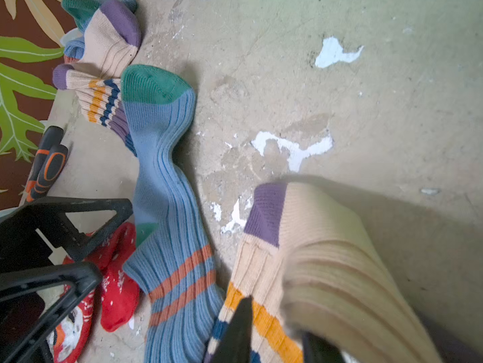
Left of the end effector or right of it, where's the argyle sock at (171, 265)? Use a full sentence.
Horizontally, the argyle sock at (171, 265) is offset from the gripper to the left.

Along the line the hand is pointing, how far ahead of the fingertips does the argyle sock at (171, 265) lie? Use a full sentence.
Moving straight along its axis, the tool tip reaches the level of the argyle sock at (171, 265) after 0.072 metres.

